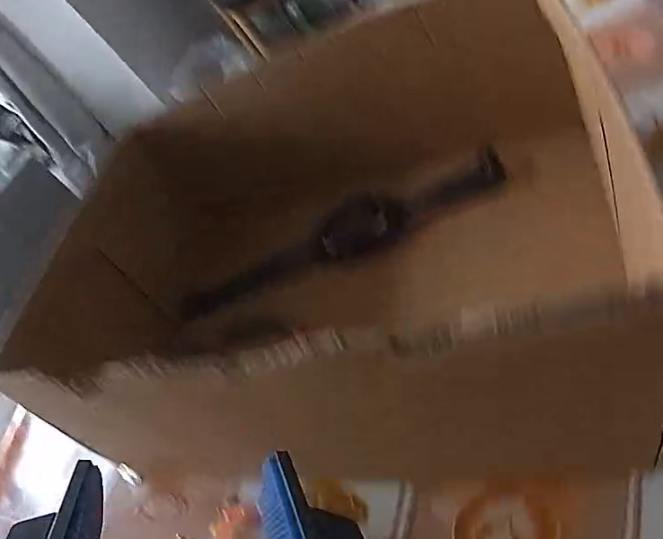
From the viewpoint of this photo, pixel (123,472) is 29.9 cm away.
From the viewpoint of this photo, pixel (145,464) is 28.0 cm away.
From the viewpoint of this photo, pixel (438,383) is 15.9 cm away.
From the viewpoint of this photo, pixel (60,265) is 29.6 cm away.
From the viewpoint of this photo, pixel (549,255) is 26.6 cm away.
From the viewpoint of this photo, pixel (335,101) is 35.2 cm away.
